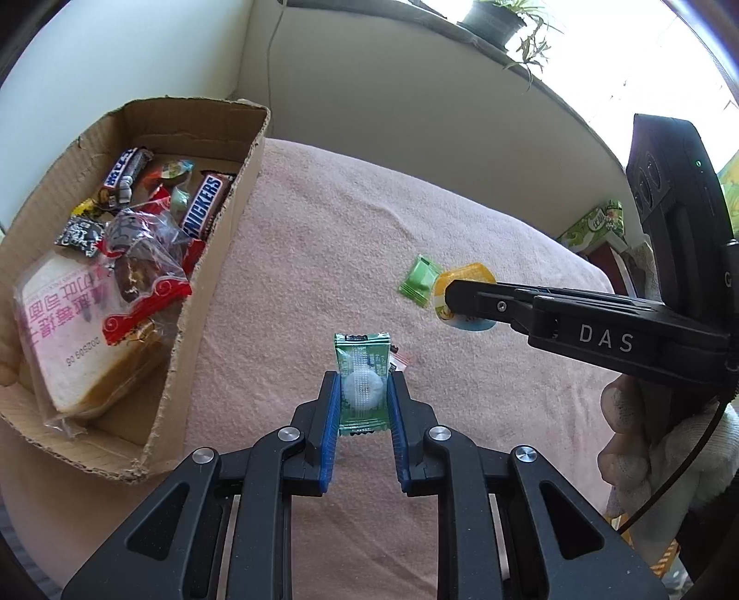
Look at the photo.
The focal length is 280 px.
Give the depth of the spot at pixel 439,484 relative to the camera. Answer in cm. 6.4 centimetres.
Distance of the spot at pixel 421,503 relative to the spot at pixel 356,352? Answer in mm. 120 millimetres.
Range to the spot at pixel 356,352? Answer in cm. 12.6 centimetres.
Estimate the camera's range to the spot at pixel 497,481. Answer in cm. 6.3 centimetres.
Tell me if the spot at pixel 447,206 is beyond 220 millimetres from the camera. Yes.
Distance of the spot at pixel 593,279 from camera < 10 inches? No.
